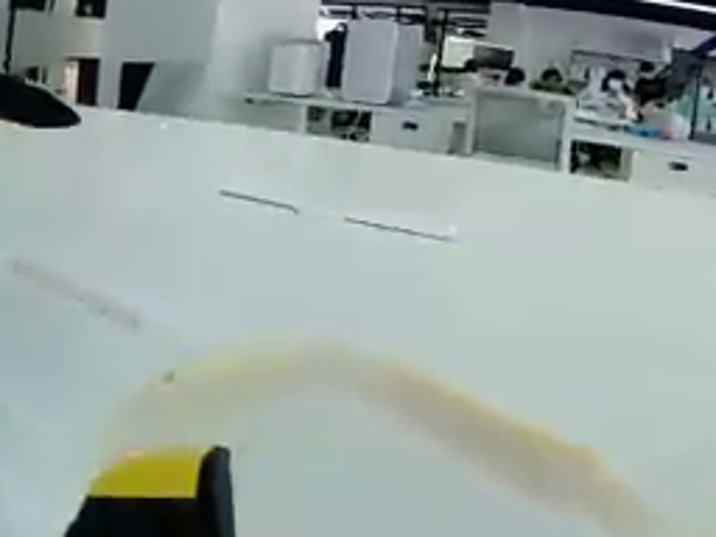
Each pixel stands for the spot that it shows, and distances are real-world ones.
(1) Distance from the point at (x=588, y=325) to the point at (x=68, y=188)? Answer in a sentence.
Solution: The distance separating the point at (x=68, y=188) and the point at (x=588, y=325) is roughly 60.3 centimeters.
(2) Does the camera see the point at (x=566, y=384) from a shorter distance than the point at (x=269, y=18)?
Solution: yes
(3) Where along the depth axis is the point at (x=392, y=185), counting from the camera? Answer in a sentence.
Solution: The point at (x=392, y=185) sits 83.1 centimeters from the camera.
(4) What's the depth to the point at (x=588, y=325)? Answer in a sentence.
Solution: Measured from the camera, the point at (x=588, y=325) is 38.1 centimeters away.
(5) how far away is the point at (x=135, y=26) from the point at (x=278, y=328)
Answer in a sentence.
Solution: The point at (x=278, y=328) and the point at (x=135, y=26) sit about 363.6 centimeters from each other.
(6) In this image, is the point at (x=278, y=328) over 20 centimeters away from the camera?
Solution: yes
(7) Estimate the extra distance from the camera to the point at (x=135, y=26) compared with the point at (x=68, y=188). Answer in a sentence.
Solution: The point at (x=135, y=26) is farther from the camera than the point at (x=68, y=188) by 269.5 centimeters.
